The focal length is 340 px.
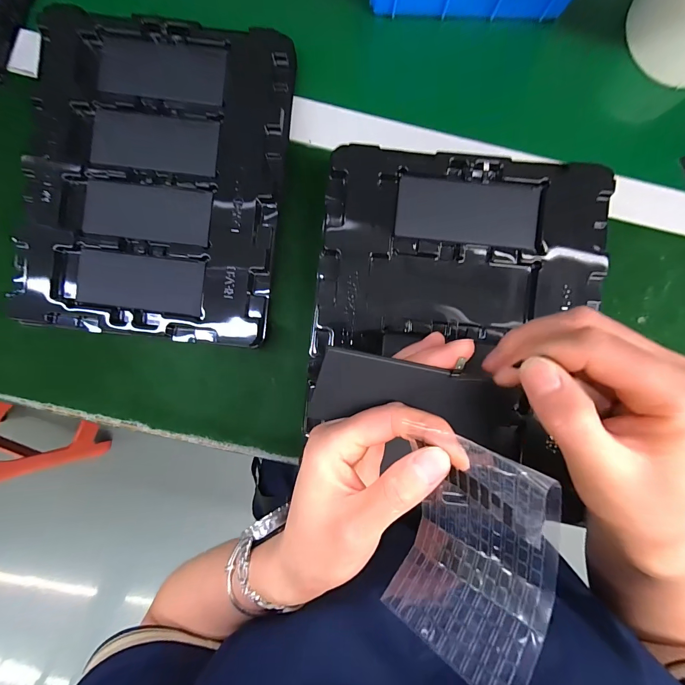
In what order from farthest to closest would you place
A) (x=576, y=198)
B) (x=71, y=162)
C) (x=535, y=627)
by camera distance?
(x=71, y=162), (x=576, y=198), (x=535, y=627)

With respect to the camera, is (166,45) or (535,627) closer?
(535,627)

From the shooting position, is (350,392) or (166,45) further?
(166,45)

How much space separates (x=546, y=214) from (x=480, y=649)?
27.6cm

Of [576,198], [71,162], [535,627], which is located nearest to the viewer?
[535,627]

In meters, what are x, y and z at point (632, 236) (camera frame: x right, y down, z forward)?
(0.285, -0.104, 0.334)

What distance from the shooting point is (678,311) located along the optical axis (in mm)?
328

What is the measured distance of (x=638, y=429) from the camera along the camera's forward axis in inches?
5.64

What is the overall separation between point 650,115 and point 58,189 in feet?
1.907

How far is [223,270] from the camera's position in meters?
0.296

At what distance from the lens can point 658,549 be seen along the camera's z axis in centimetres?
16.3

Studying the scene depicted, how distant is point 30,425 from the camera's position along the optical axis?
1.143m

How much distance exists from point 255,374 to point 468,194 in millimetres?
242

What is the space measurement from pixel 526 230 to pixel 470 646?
0.863 feet

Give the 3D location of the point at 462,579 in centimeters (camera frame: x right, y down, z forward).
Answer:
(5.8, 11.4, 16.3)

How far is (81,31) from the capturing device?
295 mm

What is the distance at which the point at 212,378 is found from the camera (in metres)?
0.324

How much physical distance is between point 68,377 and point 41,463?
0.739 meters

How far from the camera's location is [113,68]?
30.0cm

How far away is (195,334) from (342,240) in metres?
0.156

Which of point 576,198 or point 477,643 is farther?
point 576,198

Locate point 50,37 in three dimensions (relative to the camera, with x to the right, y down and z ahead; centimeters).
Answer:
(-25.2, -26.3, 29.4)

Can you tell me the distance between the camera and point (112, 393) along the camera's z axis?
318 millimetres
